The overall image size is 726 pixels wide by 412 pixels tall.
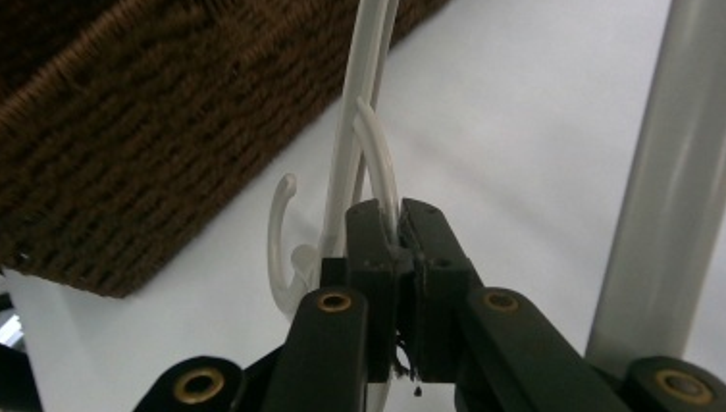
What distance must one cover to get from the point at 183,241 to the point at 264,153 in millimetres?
72

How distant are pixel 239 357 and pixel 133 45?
0.155m

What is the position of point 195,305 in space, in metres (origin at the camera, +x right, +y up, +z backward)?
(-0.096, -0.057, -0.238)

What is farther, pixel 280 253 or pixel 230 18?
pixel 280 253

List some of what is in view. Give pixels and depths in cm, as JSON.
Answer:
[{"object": "hook", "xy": [274, 241], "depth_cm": 23.2}, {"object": "basket", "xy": [93, 154], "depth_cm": 18.2}]

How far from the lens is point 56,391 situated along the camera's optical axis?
245 millimetres

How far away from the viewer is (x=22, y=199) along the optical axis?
174mm

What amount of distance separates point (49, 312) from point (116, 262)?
9.5cm

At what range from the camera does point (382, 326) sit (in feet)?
0.258

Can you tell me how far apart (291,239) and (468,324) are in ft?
0.574

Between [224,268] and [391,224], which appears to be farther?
[224,268]

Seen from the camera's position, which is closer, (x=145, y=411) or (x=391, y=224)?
(x=145, y=411)

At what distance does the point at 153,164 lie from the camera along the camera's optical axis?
0.671 ft

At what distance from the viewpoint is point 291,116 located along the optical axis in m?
0.242

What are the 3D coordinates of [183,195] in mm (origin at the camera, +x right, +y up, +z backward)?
(-98, 6, -227)

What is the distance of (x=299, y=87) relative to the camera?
23.2 cm

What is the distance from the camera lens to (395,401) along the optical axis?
185mm

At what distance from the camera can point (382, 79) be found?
25.8 centimetres
